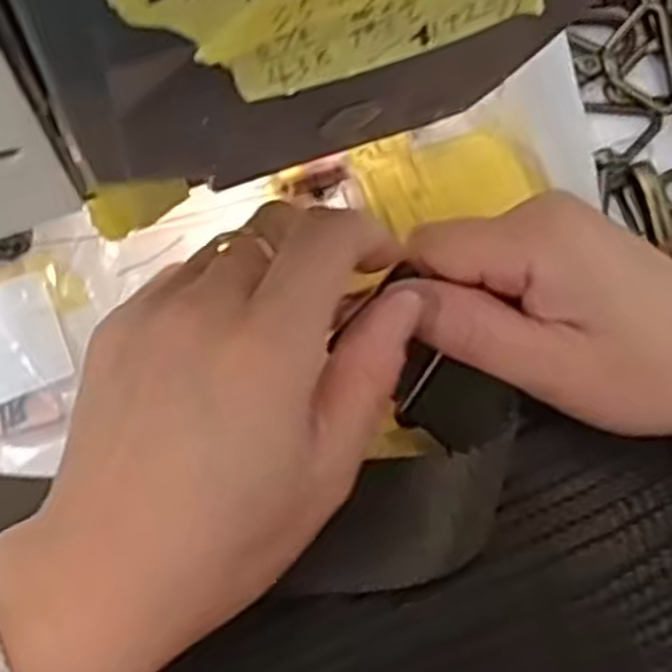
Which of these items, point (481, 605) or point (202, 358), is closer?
point (202, 358)

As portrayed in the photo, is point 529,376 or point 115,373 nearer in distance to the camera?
point 115,373

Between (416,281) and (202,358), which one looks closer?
(202,358)

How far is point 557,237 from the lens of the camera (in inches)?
9.72

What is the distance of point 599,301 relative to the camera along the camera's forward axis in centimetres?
24.6

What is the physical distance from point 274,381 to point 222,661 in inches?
3.97

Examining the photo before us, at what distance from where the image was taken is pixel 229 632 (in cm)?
26.9

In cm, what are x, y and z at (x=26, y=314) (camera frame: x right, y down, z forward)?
(-10.6, -0.8, 30.0)

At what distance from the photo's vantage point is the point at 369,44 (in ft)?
0.476

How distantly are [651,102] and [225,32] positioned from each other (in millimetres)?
245

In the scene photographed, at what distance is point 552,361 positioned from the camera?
25.1cm

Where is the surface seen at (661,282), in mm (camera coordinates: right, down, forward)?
(88, -16, 253)

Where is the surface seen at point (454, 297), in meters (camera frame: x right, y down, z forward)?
(0.033, -0.012, 0.254)

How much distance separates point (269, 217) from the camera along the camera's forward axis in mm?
238

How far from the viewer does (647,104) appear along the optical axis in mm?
333

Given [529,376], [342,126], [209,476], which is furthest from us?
[529,376]

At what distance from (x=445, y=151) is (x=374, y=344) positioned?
119 millimetres

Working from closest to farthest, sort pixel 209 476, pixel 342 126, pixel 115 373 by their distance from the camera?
1. pixel 342 126
2. pixel 209 476
3. pixel 115 373

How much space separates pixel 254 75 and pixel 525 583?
188 millimetres

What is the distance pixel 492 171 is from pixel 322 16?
204 mm

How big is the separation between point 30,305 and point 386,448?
0.129m

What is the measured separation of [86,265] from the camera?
31.2cm

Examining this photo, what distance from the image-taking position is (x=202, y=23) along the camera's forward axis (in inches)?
4.98
